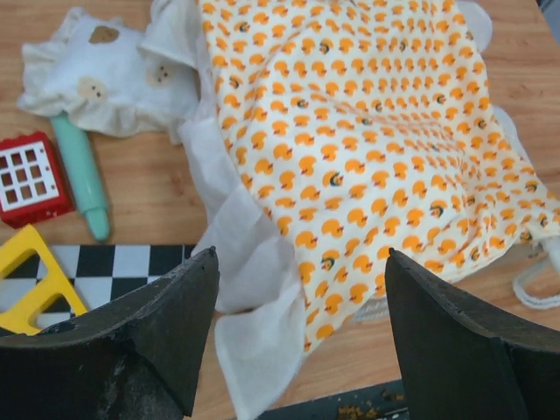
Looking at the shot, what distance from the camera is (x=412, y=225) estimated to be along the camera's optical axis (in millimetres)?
309

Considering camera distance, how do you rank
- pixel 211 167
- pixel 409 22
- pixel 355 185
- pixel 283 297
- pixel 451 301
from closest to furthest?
pixel 451 301
pixel 283 297
pixel 355 185
pixel 211 167
pixel 409 22

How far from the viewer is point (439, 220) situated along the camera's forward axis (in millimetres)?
309

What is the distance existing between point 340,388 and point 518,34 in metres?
0.758

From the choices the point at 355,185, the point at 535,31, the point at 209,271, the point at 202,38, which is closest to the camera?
the point at 209,271

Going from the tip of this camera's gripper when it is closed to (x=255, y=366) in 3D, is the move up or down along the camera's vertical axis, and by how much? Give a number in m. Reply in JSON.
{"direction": "down", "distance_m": 0.093}

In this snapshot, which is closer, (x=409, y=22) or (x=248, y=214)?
(x=248, y=214)

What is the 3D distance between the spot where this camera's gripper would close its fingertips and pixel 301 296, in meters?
0.140

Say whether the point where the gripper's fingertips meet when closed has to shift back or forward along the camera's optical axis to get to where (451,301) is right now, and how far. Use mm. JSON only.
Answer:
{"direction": "back", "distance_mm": 57}

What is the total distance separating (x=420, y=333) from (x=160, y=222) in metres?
0.419

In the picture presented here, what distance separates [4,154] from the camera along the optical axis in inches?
17.47

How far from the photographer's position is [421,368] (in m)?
0.102

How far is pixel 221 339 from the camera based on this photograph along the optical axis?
28.8 cm

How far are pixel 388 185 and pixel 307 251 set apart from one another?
0.290 ft

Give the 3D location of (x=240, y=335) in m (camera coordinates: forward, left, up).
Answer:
(0.281, 0.029, -0.093)

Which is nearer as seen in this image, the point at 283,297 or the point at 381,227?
the point at 283,297

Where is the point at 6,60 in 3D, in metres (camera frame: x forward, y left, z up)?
(0.522, 0.361, 0.198)

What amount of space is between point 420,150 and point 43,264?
0.393m

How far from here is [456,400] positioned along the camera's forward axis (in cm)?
7.9

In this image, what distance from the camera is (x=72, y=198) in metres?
0.464

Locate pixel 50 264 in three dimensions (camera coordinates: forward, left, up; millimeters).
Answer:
(390, 229, -55)

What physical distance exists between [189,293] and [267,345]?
181mm

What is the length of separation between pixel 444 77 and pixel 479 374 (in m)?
0.453

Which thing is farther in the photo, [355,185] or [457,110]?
[457,110]

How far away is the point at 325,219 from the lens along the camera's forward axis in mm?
287

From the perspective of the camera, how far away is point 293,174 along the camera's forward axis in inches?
12.56

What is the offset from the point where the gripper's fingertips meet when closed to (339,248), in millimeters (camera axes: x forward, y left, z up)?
(135, -37, -11)
